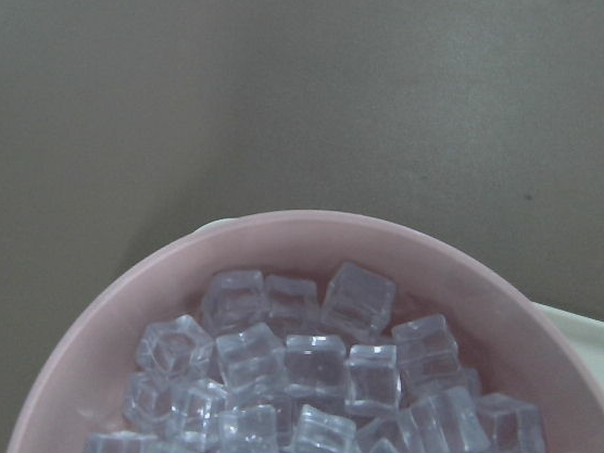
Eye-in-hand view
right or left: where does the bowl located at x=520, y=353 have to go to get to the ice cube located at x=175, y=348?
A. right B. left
B
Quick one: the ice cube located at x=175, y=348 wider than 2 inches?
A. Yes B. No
B
